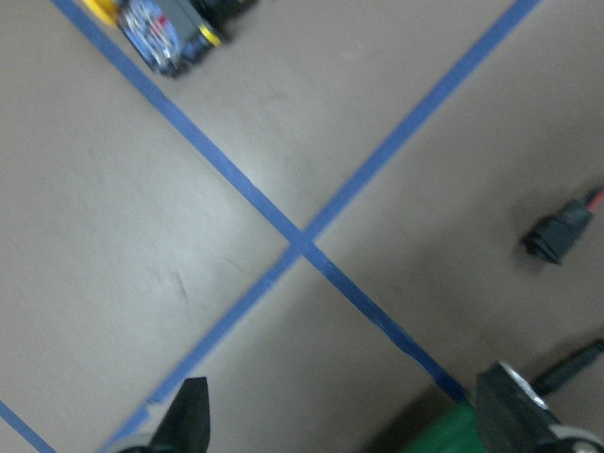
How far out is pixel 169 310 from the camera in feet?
0.918

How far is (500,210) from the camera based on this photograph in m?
0.254

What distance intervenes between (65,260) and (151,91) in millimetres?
121

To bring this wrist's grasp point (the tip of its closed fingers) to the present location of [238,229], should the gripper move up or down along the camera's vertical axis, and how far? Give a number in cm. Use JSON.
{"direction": "up", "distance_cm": 5.7}

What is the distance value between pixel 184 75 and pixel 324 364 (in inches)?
7.70

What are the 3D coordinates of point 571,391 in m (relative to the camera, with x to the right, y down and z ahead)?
(0.162, 0.099, 0.265)

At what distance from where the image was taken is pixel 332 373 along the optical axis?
0.277 meters

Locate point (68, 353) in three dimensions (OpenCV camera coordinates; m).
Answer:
(-0.157, 0.083, 0.291)

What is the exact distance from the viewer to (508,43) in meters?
0.241

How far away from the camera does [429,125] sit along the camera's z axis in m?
0.250

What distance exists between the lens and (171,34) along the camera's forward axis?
252mm

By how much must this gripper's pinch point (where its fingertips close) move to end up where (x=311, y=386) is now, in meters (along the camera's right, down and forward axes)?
(-0.008, 0.043, 0.119)

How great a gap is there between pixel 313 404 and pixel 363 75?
204 mm

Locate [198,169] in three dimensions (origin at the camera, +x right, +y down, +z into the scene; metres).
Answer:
(-0.064, -0.036, 0.265)

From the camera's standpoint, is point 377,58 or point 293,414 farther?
point 293,414

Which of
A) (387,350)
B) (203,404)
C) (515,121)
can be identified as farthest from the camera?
(387,350)

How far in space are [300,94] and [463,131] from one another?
96 millimetres

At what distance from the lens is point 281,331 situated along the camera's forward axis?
0.904 feet

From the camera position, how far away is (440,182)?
0.254 metres

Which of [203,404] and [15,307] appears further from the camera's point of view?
[15,307]

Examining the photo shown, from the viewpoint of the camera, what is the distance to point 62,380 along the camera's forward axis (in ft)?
0.965

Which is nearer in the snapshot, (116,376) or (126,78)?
(126,78)

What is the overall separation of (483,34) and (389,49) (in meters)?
0.052

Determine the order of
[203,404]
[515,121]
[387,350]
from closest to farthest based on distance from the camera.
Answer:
[203,404] → [515,121] → [387,350]

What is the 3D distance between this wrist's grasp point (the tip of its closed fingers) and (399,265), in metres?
0.118

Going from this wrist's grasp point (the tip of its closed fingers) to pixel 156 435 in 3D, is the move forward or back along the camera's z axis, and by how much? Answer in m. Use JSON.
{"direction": "back", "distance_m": 0.048}
